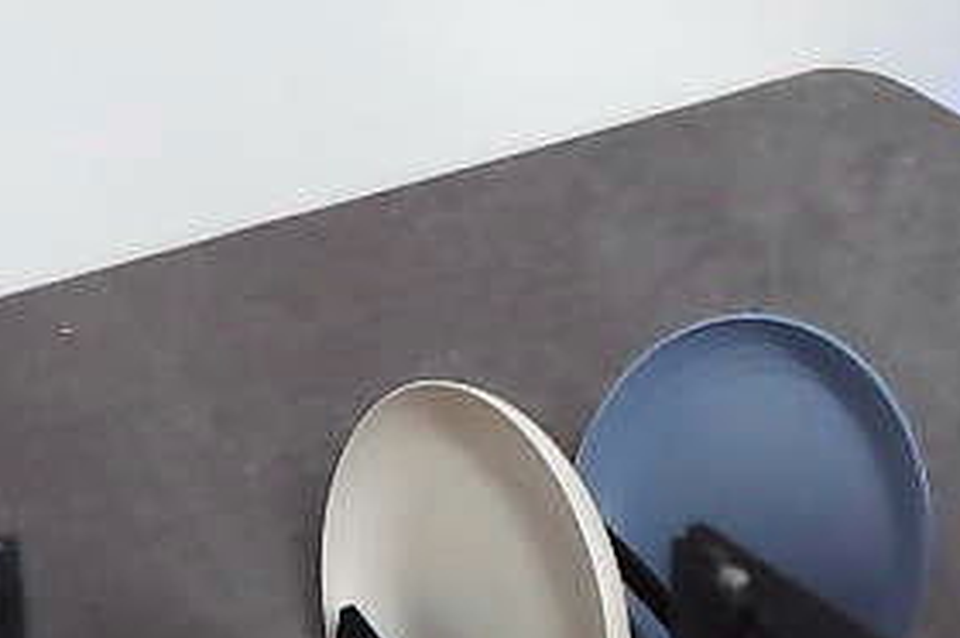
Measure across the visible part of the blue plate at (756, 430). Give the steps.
Physical size ≈ 16.8 cm
Edges: (595, 417), (930, 502)
Size in the image = √((930 - 595)² + (502 - 417)²) = 346 px
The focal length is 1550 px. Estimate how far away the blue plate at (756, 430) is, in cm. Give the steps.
Distance = focal length × physical size / size in the image = 1550 × 16.8 / 346 = 75.3 cm
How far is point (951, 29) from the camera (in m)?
1.341
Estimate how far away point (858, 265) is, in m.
1.056
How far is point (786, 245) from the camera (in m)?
1.075
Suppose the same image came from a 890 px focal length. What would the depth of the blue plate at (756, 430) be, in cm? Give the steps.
Distance = focal length × physical size / size in the image = 890 × 16.8 / 346 = 43.2 cm
